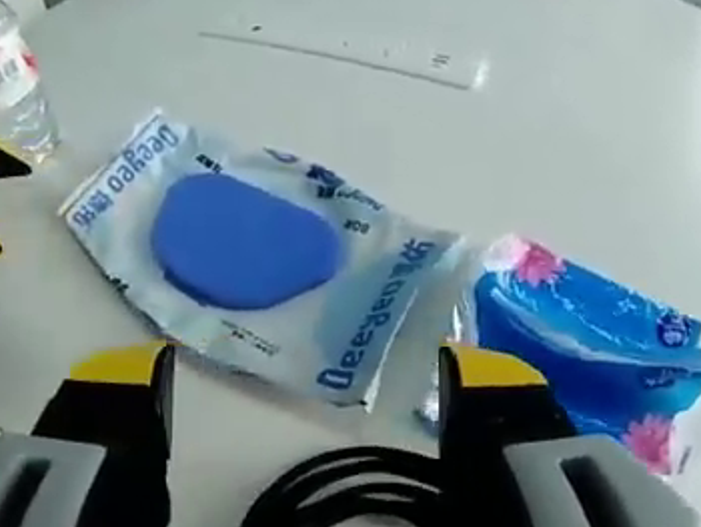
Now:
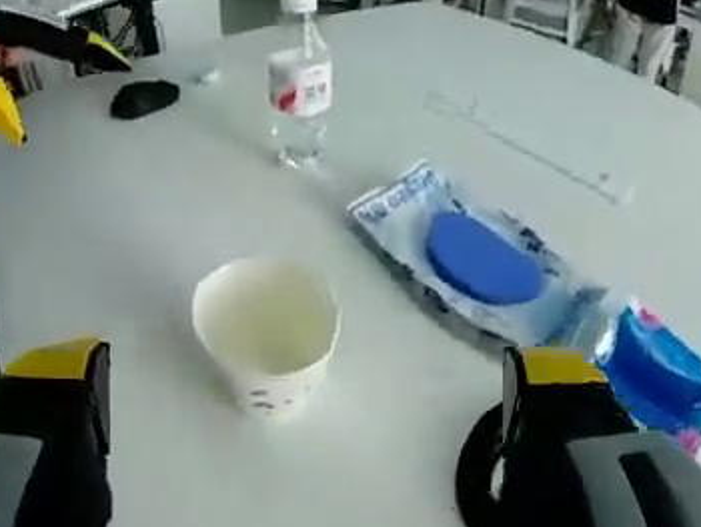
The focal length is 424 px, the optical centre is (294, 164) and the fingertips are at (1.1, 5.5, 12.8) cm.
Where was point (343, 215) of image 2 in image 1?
[58, 223]
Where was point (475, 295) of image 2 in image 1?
[219, 302]
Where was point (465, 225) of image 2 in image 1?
[213, 190]
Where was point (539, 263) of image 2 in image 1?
[335, 217]
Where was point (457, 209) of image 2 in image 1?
[207, 168]
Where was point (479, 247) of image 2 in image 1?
[231, 219]
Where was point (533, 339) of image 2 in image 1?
[319, 363]
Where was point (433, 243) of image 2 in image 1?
[158, 234]
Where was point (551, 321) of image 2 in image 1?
[358, 314]
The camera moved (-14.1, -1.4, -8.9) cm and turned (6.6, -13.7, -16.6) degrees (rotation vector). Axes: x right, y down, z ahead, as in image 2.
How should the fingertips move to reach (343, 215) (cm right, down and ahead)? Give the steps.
In image 1: (58, 223)
Lens distortion: too large to triangulate
Depth by eye: about 36.9 cm
Right of the camera = (x - centre x) * depth / focal length = (343 - 294) * 36.9 / 424 = 4.3 cm
Down from the camera = (y - centre y) * depth / focal length = (215 - 164) * 36.9 / 424 = 4.4 cm
Offset = (right, down, depth) - fingertips = (4.3, 4.4, 36.9) - (1.1, 5.5, 12.8) = (3.2, -1.1, 24.1) cm
Between the fingers? no
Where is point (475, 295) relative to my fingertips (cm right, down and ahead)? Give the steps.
In image 1: (219, 302)
Lens distortion: too large to triangulate
Depth by eye: about 27.5 cm
Right of the camera: about 13.0 cm
Down from the camera: about 9.4 cm
Offset = (right, down, depth) - fingertips = (13.0, 9.4, 27.5) - (1.1, 5.5, 12.8) = (11.9, 3.9, 14.7) cm
Between the fingers? no
